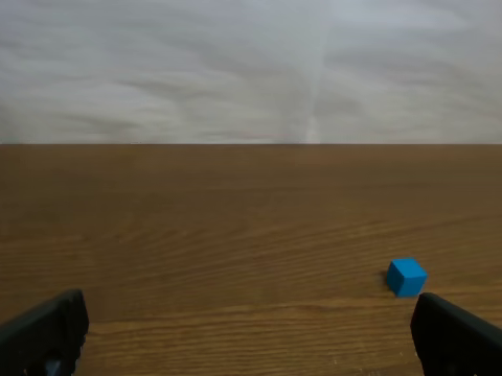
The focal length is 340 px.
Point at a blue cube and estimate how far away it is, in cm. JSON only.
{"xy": [407, 276], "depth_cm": 33.5}
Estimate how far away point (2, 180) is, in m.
0.493
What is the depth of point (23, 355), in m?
0.074
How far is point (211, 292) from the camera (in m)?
0.336
